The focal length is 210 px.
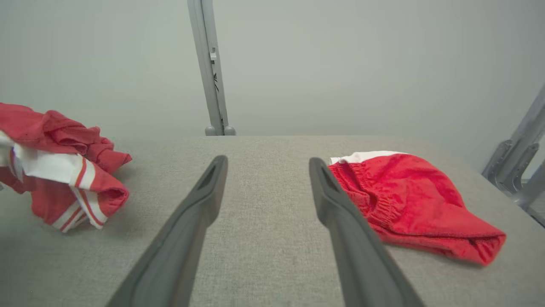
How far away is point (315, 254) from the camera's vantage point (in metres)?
0.210

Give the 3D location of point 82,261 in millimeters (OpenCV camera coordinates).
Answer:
(-196, 116, 206)

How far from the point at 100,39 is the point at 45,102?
1.209 ft

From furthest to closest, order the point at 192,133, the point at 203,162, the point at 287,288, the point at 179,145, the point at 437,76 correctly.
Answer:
1. the point at 192,133
2. the point at 437,76
3. the point at 179,145
4. the point at 203,162
5. the point at 287,288

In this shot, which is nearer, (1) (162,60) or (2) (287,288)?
(2) (287,288)

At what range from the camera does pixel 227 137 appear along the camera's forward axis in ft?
1.468

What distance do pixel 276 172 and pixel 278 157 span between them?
0.147 feet

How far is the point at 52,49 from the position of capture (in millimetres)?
612

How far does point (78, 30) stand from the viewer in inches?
22.87

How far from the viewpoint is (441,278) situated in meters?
0.188

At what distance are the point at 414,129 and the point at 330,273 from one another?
0.694 metres

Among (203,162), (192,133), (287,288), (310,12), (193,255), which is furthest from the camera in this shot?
(192,133)

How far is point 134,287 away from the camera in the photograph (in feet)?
0.165

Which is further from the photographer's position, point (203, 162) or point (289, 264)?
point (203, 162)

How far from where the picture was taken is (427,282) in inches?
7.34

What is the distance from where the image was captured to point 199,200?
0.249 ft

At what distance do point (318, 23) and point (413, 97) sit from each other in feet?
1.236

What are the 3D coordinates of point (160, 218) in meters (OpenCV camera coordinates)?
(-0.133, 0.082, 0.249)

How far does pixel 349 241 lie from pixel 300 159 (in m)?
0.287

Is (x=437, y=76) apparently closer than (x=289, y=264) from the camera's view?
No

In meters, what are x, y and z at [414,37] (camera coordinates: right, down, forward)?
(0.398, -0.309, 0.546)

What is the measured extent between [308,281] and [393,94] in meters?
0.642

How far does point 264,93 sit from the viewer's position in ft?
2.174
